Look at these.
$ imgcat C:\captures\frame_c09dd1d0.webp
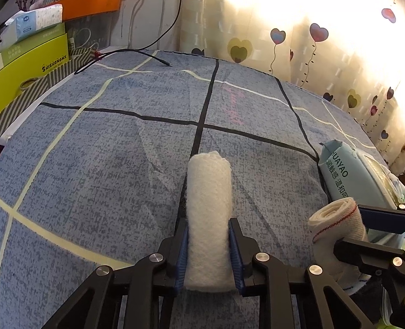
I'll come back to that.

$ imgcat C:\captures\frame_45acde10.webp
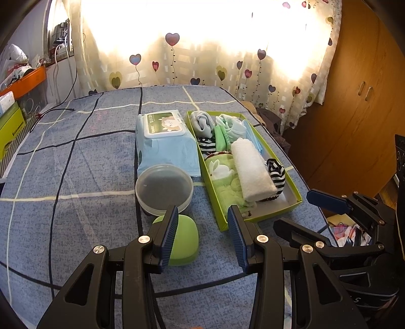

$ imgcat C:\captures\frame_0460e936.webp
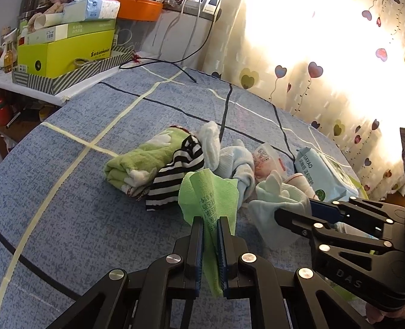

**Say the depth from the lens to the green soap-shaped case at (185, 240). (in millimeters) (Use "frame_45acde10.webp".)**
139 millimeters, roughly.

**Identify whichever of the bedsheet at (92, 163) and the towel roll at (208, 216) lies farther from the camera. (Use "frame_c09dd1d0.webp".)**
The bedsheet lies farther out.

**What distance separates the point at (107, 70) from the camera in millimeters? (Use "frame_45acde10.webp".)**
It's 437 millimeters away.

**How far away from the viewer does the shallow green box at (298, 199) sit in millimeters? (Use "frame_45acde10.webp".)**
About 229 millimeters from the camera.

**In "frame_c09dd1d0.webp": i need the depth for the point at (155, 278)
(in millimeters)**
I'd say 65 millimeters.

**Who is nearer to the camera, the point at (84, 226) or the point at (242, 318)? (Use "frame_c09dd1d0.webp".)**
I'd say the point at (242, 318).

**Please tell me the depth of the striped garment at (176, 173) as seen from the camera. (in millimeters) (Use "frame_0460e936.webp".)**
I'd estimate 164 millimeters.

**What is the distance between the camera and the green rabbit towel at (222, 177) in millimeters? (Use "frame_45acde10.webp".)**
Around 237 millimeters.

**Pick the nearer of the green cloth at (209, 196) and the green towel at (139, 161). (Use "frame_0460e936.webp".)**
The green cloth, I think.

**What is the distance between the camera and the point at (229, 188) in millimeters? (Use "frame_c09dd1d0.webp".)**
129 millimeters from the camera.

